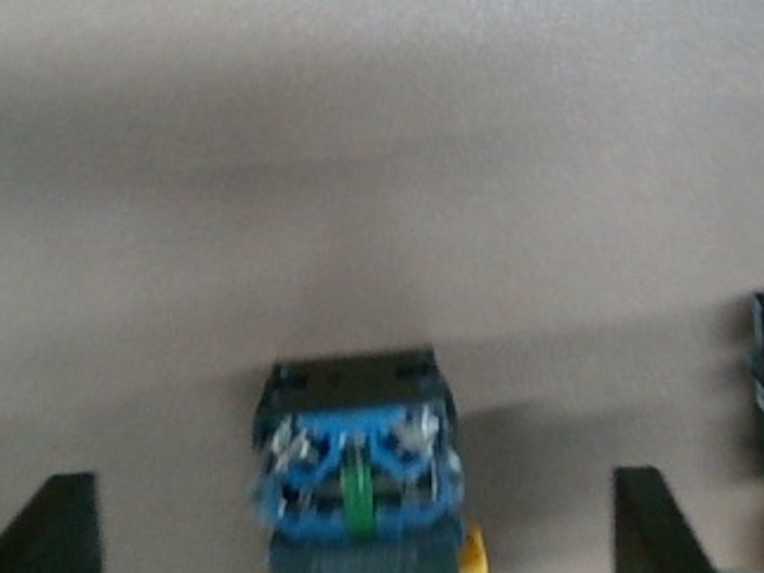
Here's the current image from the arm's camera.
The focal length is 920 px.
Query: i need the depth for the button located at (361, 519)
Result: about 6.2 inches
